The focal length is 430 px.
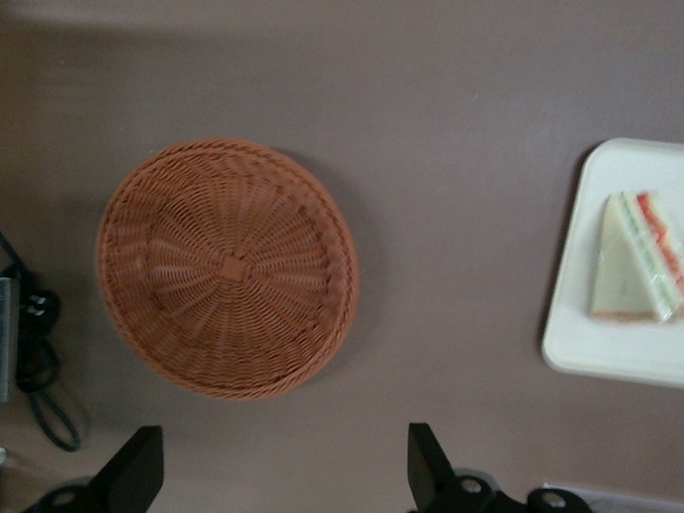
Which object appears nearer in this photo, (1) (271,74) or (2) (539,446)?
(1) (271,74)

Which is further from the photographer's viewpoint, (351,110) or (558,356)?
(558,356)

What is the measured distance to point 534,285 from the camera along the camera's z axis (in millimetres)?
490

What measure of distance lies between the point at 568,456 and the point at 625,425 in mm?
77

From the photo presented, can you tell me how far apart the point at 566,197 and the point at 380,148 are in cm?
21.3

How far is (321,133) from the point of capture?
0.477 metres

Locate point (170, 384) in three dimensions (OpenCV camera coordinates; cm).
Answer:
(-22.3, 16.7, 55.4)

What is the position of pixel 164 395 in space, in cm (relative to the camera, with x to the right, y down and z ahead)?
(-23.2, 18.2, 55.8)

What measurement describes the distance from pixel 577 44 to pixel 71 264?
63.2 cm

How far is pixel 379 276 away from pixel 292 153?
173mm

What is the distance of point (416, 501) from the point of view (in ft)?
0.429

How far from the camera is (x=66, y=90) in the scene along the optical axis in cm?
49.2

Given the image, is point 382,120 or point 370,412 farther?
point 370,412

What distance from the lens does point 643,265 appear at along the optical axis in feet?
1.463

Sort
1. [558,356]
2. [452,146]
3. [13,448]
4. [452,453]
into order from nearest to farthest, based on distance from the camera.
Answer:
[452,146], [558,356], [452,453], [13,448]

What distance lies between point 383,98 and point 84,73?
0.341 metres

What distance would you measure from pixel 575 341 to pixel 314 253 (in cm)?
32.3

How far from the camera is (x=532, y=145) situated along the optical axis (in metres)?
0.460

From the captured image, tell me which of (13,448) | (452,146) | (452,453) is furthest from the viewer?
(13,448)

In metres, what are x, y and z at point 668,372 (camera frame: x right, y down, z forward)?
(0.384, 0.137, 0.495)

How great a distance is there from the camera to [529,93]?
1.475 ft

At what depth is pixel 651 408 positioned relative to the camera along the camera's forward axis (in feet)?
1.664

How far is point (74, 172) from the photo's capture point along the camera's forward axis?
1.672 ft
